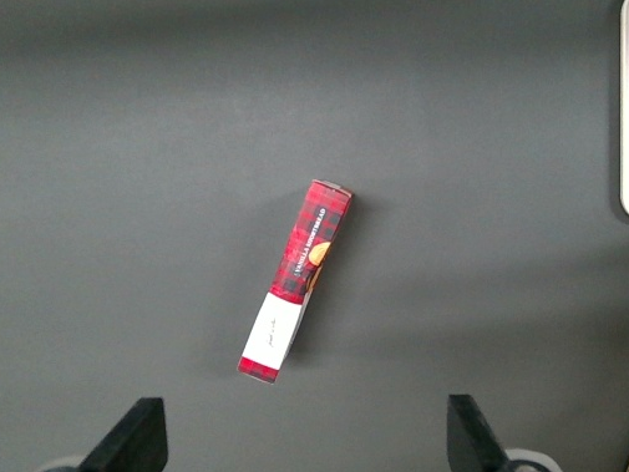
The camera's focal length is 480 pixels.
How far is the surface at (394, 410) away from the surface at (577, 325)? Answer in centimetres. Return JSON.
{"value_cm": 23.7}
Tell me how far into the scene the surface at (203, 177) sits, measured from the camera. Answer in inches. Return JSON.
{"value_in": 22.1}
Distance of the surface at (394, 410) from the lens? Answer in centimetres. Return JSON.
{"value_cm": 57.4}
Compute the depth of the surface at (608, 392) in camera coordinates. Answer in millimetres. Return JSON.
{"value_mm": 551}
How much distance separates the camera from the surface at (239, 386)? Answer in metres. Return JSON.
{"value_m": 0.587}
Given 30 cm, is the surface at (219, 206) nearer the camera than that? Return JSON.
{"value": false}
